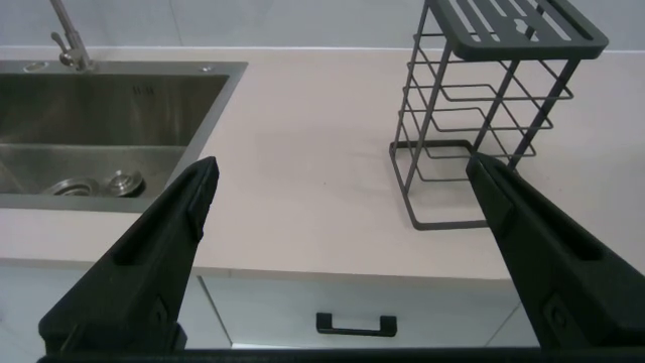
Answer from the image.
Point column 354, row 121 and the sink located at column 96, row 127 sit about 58.1 cm from each other.
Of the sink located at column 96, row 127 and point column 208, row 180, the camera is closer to point column 208, row 180.
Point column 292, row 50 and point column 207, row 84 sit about 20.7 cm from each other.
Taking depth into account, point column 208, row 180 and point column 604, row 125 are 64.0 cm apart.
